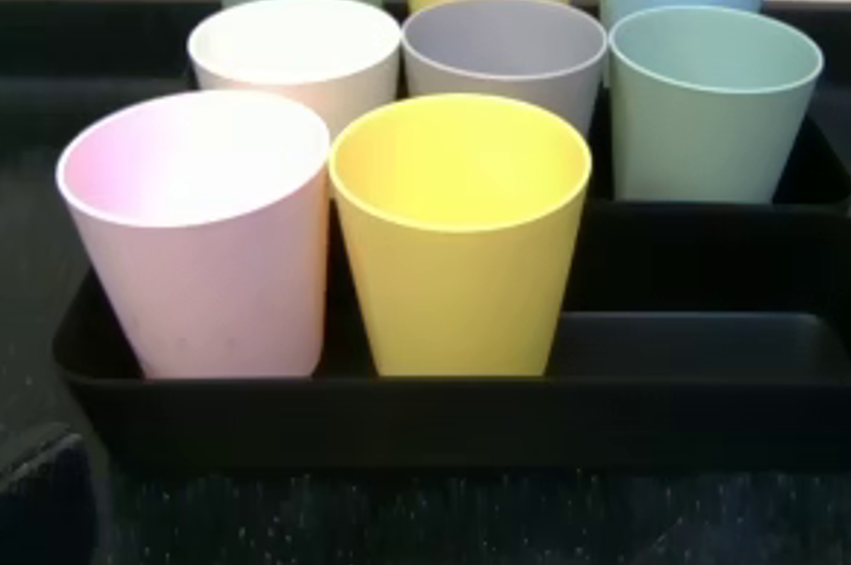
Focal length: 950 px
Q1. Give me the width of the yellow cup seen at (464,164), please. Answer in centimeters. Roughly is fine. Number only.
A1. 6

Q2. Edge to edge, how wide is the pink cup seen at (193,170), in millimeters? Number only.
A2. 64

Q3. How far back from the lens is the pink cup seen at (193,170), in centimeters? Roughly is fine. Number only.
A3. 29

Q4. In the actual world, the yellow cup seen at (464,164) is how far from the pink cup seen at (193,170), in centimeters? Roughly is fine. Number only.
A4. 8

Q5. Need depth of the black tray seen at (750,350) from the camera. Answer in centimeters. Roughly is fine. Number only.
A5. 33

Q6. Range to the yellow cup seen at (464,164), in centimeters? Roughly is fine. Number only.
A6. 30

